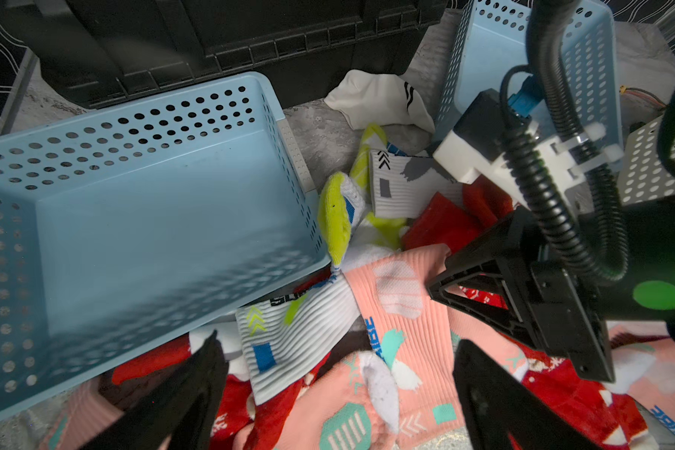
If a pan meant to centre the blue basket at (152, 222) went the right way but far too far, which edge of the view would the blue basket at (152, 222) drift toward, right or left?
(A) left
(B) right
(B)
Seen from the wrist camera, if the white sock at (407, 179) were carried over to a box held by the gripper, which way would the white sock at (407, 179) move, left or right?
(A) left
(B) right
(A)
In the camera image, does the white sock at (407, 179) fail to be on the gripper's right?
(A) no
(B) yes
(A)
